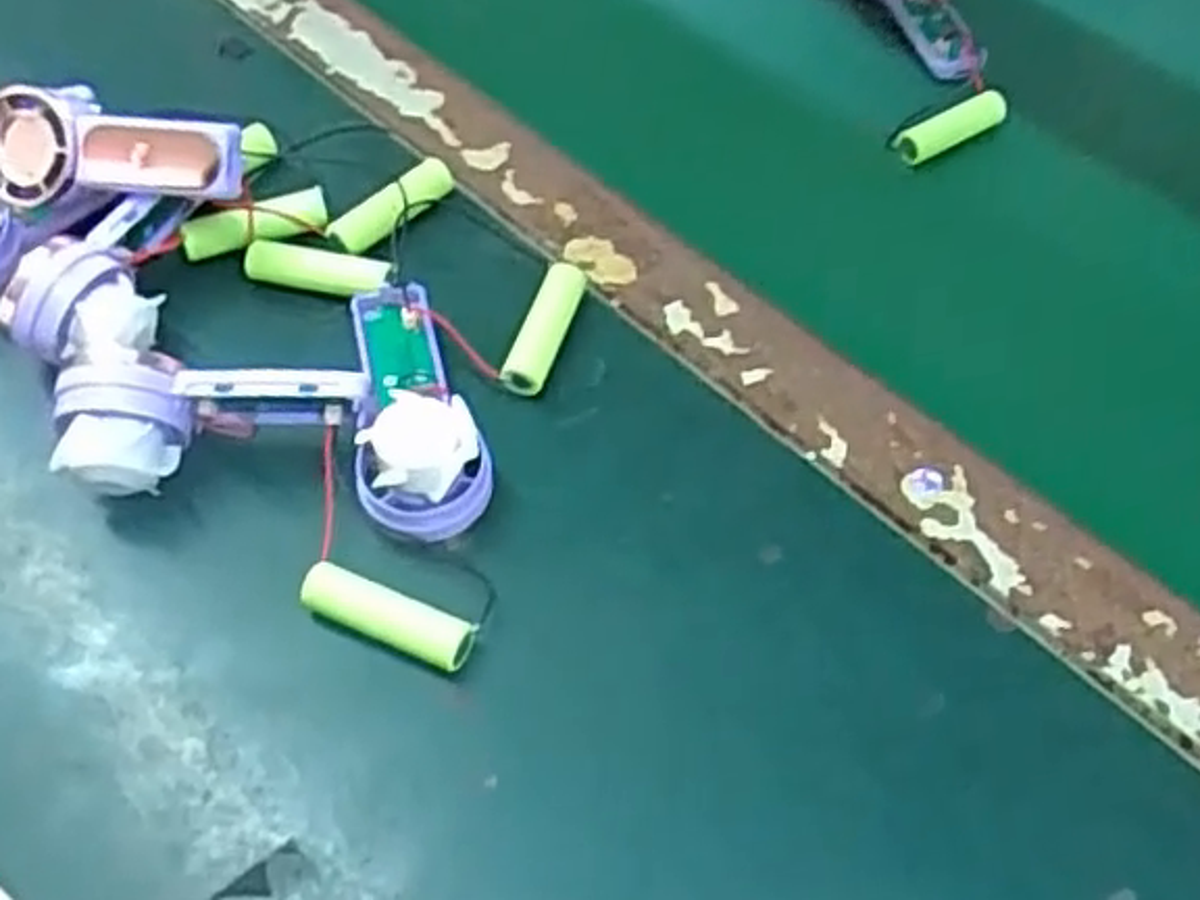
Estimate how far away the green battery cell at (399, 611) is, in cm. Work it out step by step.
Edge pixels: (303, 580), (470, 652)
Real size ≈ 5.3 cm
Size in pixels = √((470 - 303)² + (652 - 580)²) = 182 px
Focal length ≈ 1250 px
Distance from the camera = focal length · real size / size in pixels = 1250 · 5.3 / 182 = 36.4 cm
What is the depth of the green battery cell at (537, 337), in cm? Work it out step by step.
Edge pixels: (574, 265), (515, 393)
Real size ≈ 4.6 cm
Size in pixels = √((574 - 515)² + (393 - 265)²) = 141 px
Distance from the camera = focal length · real size / size in pixels = 1250 · 4.6 / 141 = 40.8 cm
